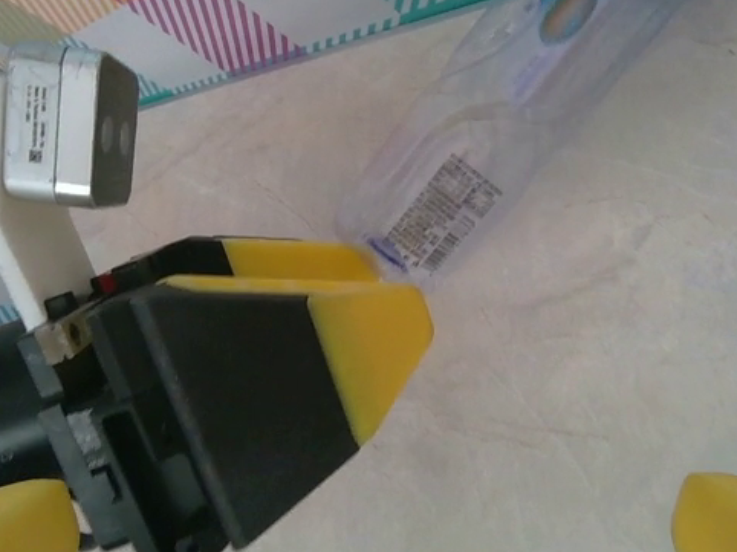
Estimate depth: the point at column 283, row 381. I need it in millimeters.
125

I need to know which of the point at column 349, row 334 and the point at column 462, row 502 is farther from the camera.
point at column 462, row 502

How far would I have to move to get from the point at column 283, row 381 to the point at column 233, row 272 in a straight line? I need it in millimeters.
118

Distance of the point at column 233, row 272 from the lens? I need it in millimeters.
236

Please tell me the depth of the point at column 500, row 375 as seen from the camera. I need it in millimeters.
245

